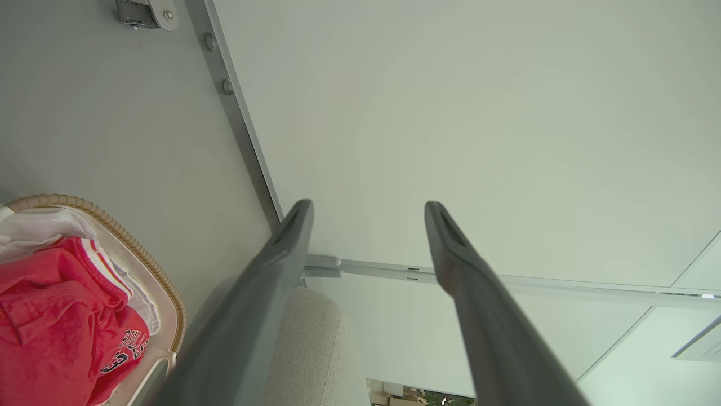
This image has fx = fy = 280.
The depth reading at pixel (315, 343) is 22.8 inches.
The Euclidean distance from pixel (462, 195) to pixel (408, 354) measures 34.4 inches.
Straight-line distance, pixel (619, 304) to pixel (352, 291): 32.5 inches.
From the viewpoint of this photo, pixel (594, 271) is 28.4 inches away.
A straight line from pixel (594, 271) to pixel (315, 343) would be 29.8 inches long.
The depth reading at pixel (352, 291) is 39.4 inches.
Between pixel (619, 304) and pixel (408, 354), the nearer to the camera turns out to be pixel (619, 304).
